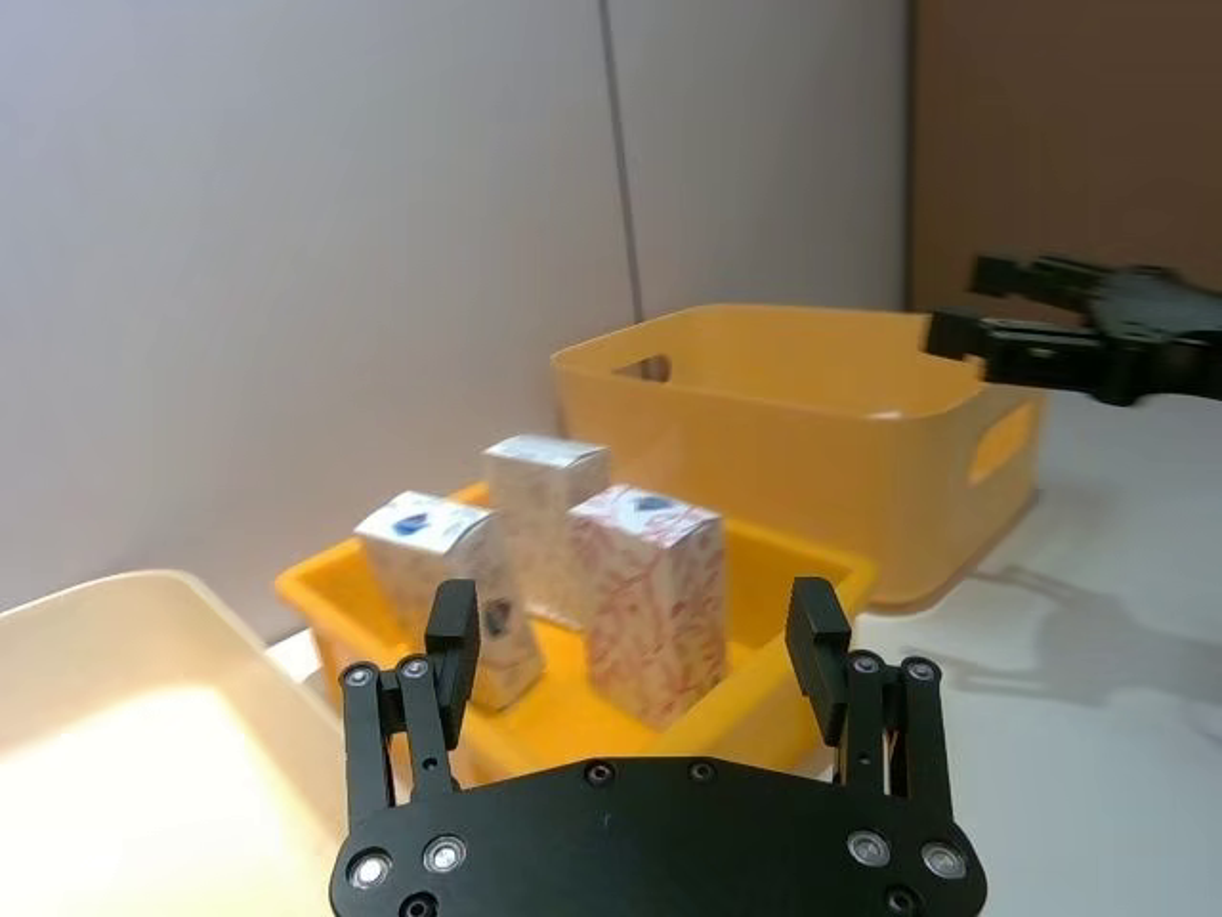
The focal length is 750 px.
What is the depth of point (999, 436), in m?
0.453
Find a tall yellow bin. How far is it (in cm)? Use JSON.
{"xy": [791, 419], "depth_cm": 39.1}
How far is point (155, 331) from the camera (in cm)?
37.9
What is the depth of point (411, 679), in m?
0.158
